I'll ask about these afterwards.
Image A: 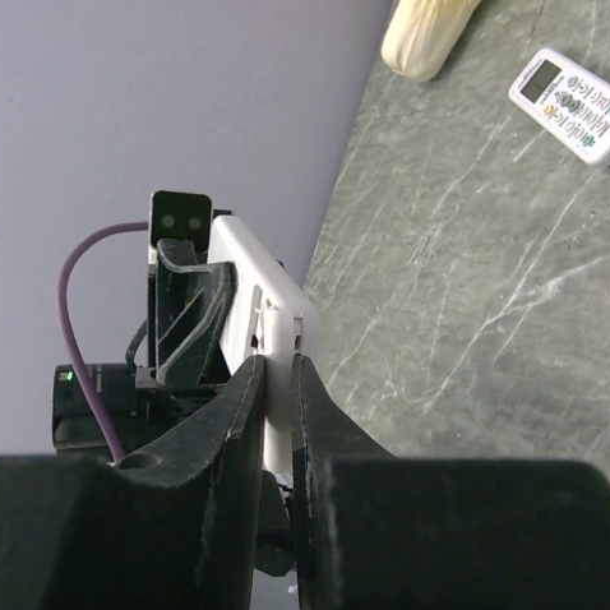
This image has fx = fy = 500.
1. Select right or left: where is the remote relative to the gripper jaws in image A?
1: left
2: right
2
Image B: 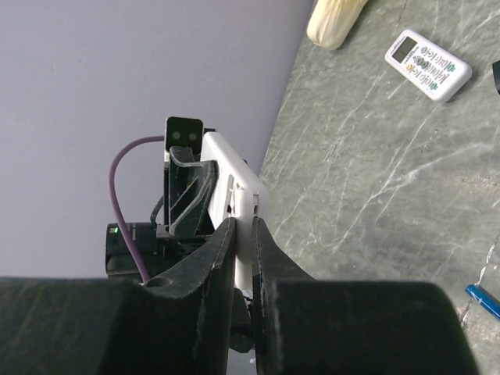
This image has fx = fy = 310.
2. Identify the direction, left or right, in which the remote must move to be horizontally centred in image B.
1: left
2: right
1
